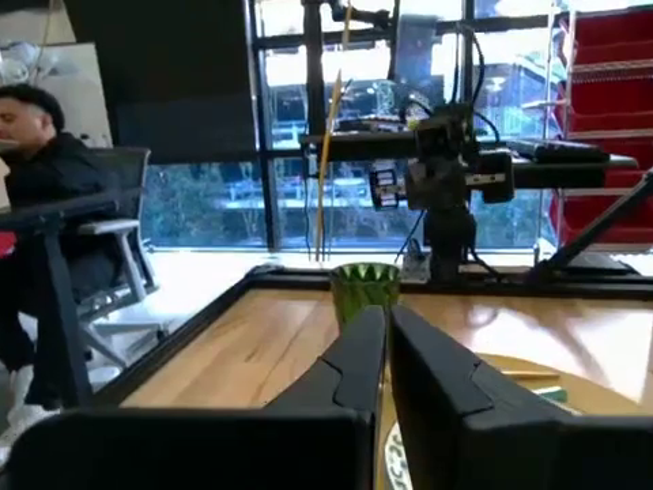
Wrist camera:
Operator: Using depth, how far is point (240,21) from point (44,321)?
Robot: Roughly 8.2 feet in a straight line.
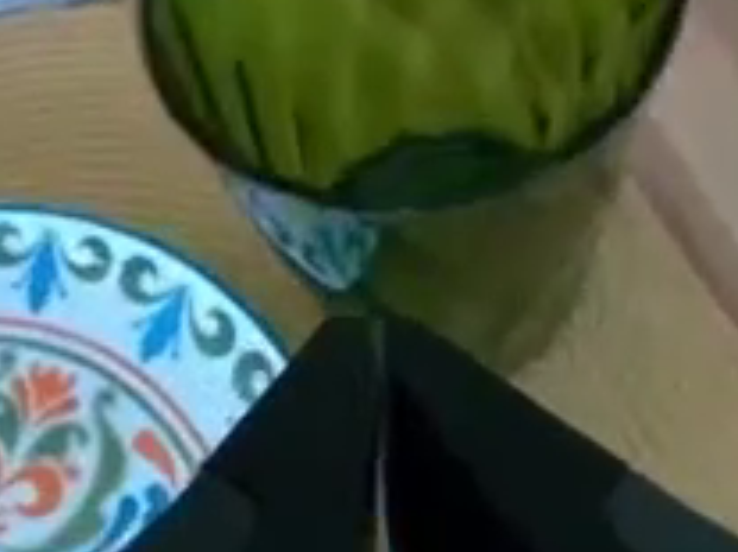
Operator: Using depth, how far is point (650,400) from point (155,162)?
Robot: Roughly 0.4 feet in a straight line.
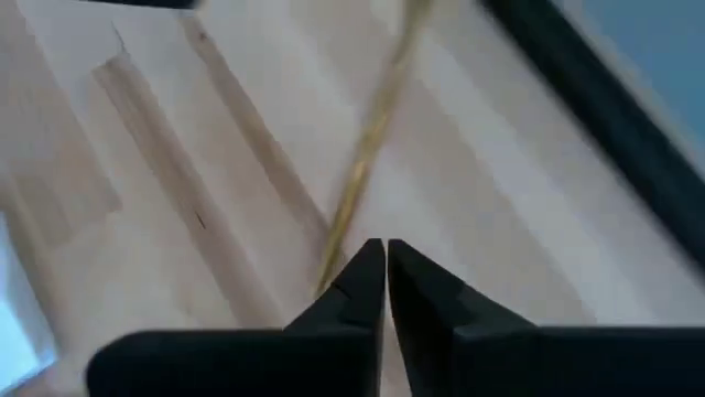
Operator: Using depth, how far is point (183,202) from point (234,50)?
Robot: Roughly 0.3 feet in a straight line.
